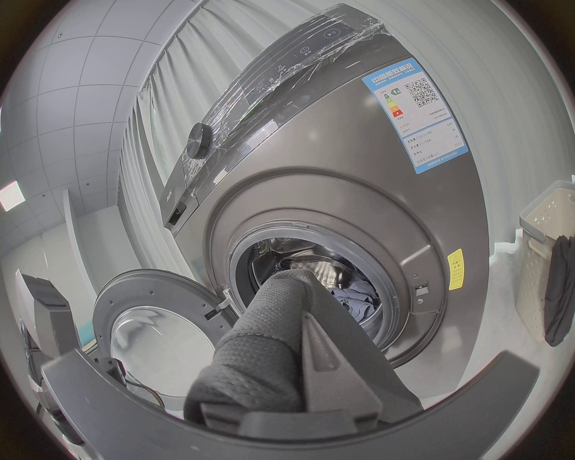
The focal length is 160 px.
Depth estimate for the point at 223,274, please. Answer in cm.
About 32.6 cm from the camera.
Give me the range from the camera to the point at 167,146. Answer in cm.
That's 106.8 cm.
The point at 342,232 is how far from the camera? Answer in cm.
I'd estimate 18.0 cm.
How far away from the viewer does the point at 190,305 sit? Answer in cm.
It's roughly 28.9 cm from the lens.
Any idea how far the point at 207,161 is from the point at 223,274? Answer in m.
Somewhere around 0.235 m.
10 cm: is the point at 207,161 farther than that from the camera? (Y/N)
Y
